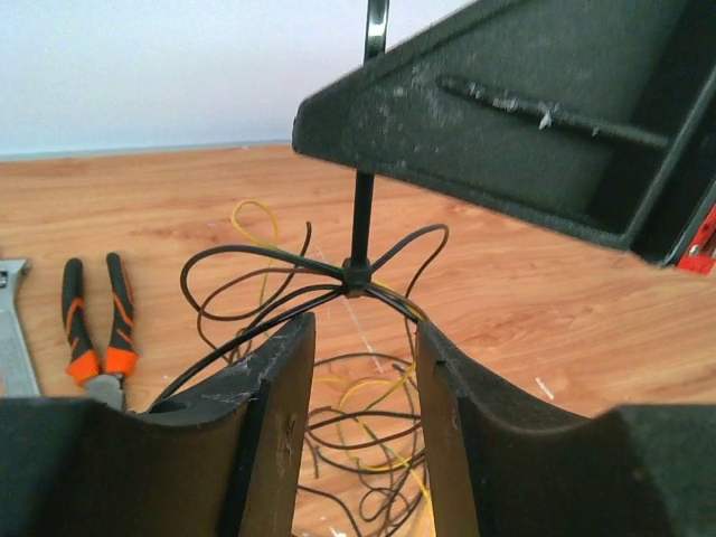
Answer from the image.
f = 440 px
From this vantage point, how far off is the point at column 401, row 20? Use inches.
around 21.5 inches
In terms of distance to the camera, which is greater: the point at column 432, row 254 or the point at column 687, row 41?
the point at column 432, row 254
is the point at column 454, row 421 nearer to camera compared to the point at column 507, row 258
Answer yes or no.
yes
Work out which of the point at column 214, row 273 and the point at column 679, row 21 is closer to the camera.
the point at column 679, row 21
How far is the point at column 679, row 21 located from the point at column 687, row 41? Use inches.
around 0.2 inches
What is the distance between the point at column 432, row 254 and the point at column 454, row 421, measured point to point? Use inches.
around 18.2 inches
